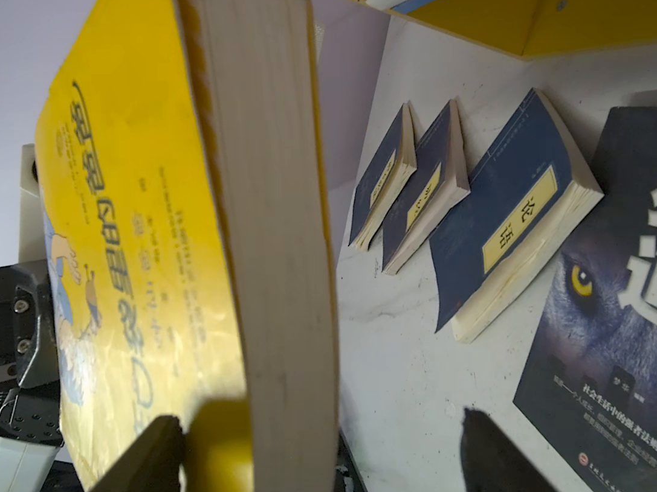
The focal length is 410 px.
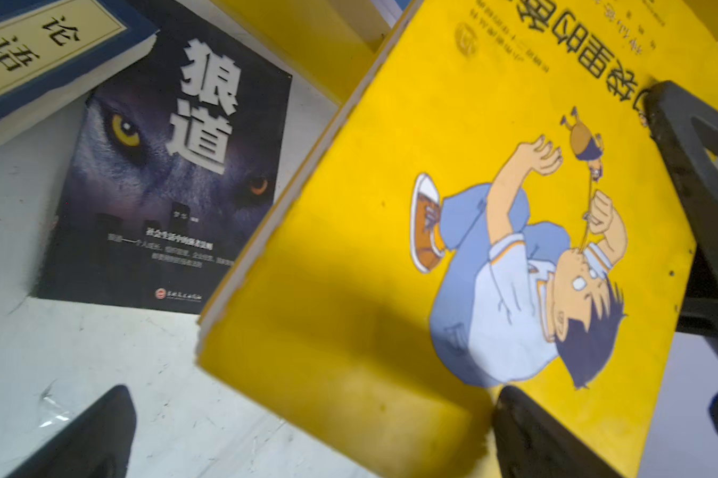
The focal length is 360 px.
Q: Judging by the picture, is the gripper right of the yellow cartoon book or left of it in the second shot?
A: left
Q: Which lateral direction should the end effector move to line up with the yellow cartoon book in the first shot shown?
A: left
